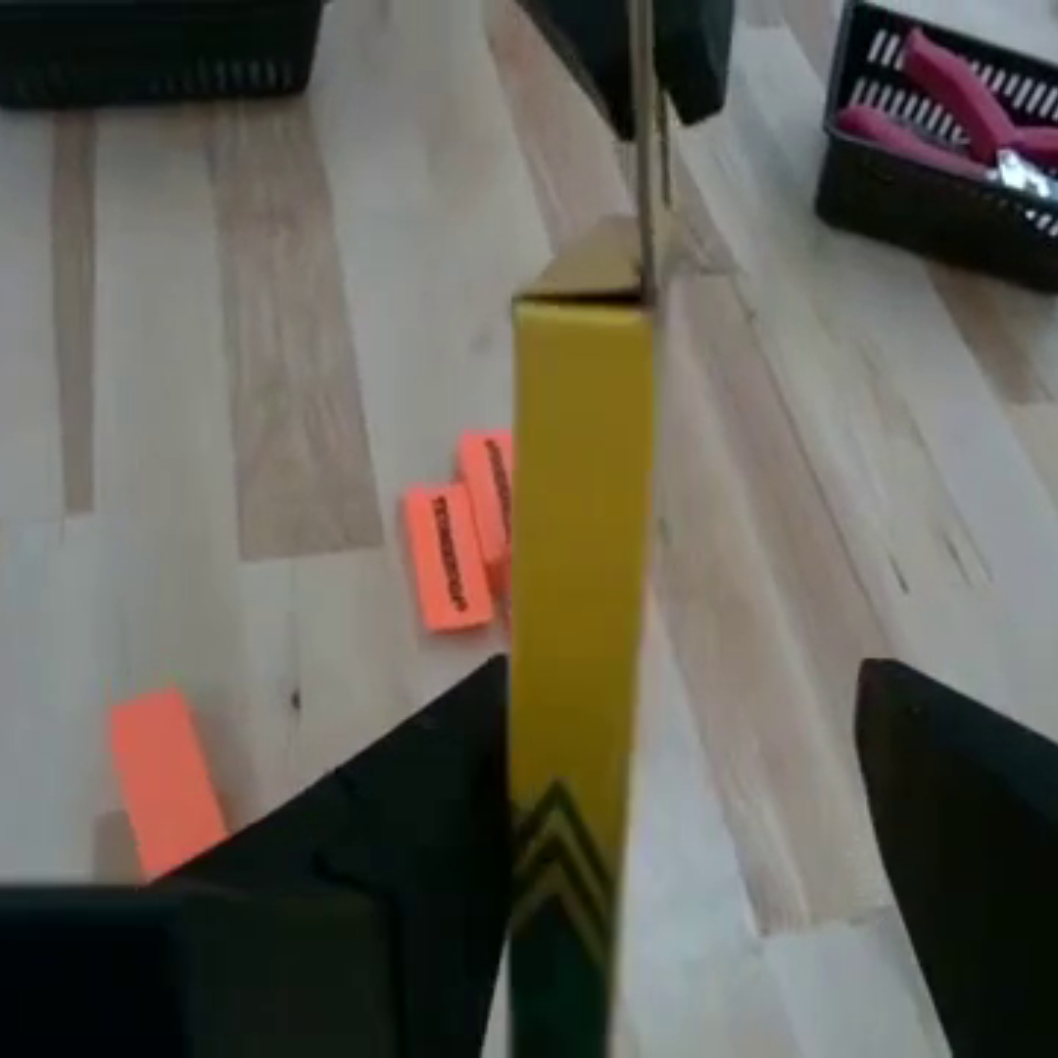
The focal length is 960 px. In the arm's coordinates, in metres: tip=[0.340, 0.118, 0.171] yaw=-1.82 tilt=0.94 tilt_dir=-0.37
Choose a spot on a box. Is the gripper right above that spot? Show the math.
Box: at (583, 589)
Spot straight below the gripper: (535, 964)
Offset right in the image ≈ -0.020 m (measured in the arm's xy plane; from this camera angle, the point appears right of the landing spot)
Offset up in the image ≈ -0.011 m (measured in the arm's xy plane; from this camera angle, the point appears above the landing spot)
Image right, in the arm's axes = (cos(yaw), sin(yaw)) = (cos(-1.82), sin(-1.82)) = (-0.247, -0.969)
Image up, in the arm's axes = (-sin(yaw), cos(yaw)) = (0.969, -0.247)
Move = offset right × image right + offset up × image up = -0.020 × (-0.247, -0.969) + (-0.011) × (0.969, -0.247) = (-0.006, 0.022) m
Target = tip + move = (0.340, 0.118) + (-0.006, 0.022) = (0.334, 0.140) m
Length of the move = √((-0.006)² + 0.022²) = 0.023 m
Lined up (within 0.02 m)? 0.023 ≥ 0.02, so no
